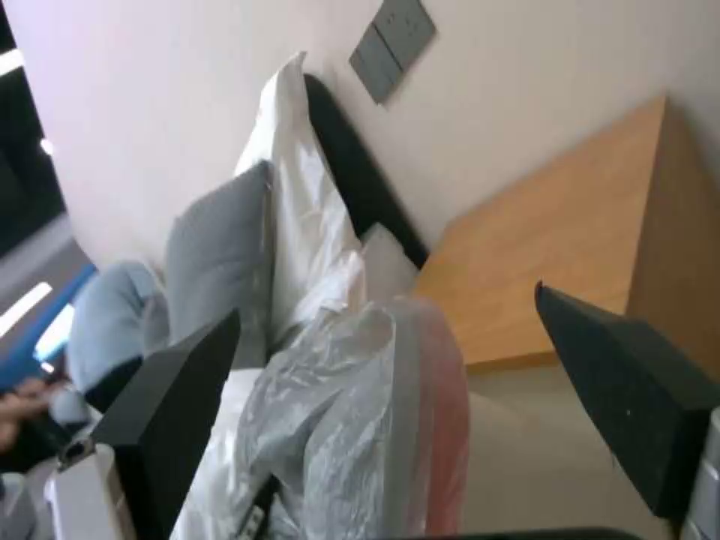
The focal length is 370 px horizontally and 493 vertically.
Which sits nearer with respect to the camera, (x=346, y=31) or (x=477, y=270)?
(x=477, y=270)

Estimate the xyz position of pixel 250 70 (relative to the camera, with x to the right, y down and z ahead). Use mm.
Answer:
(-280, -379, 917)

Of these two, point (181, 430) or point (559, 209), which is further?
point (559, 209)

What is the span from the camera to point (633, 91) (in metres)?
0.489

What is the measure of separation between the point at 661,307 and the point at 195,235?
764mm

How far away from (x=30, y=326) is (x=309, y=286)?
4835 mm

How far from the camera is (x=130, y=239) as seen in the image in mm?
2478

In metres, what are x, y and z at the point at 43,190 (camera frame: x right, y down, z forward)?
(-3.839, -0.729, 4.352)

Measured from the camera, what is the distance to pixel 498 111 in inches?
24.03

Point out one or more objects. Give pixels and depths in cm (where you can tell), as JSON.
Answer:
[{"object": "garbage bag", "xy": [353, 406]}, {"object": "table", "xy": [555, 262], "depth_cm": 40.4}]

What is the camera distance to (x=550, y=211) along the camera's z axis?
485 mm

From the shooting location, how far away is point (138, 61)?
1.221 meters

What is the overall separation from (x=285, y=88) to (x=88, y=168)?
2.119m

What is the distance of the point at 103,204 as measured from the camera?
239.9 cm

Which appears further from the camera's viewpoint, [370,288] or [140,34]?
[140,34]

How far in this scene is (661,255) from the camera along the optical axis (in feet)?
1.161

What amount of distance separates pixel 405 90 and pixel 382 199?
198 mm

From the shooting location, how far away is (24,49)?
180.6 centimetres
